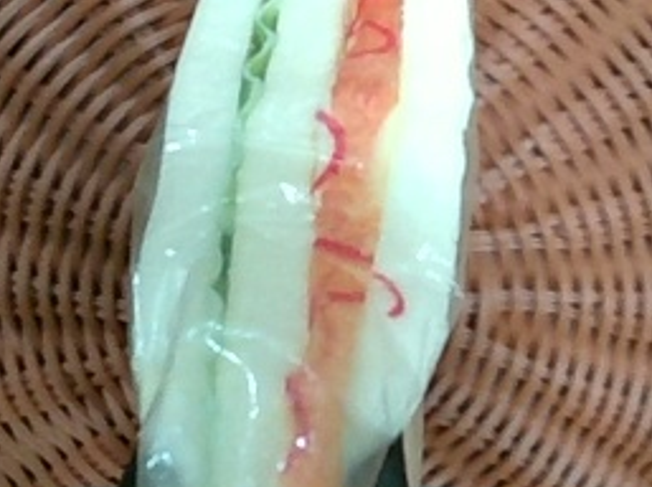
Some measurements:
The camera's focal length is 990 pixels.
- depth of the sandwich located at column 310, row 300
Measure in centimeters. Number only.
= 14.5
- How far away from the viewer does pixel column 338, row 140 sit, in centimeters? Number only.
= 15.7
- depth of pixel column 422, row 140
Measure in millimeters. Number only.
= 157
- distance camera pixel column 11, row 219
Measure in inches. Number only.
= 9.0
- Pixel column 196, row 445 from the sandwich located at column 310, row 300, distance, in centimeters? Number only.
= 2.5
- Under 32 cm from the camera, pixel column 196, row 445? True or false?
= True.
